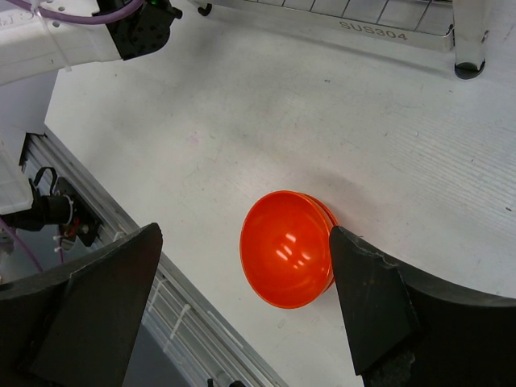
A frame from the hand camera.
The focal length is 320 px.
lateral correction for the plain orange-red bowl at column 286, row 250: Right
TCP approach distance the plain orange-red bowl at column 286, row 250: 3 in
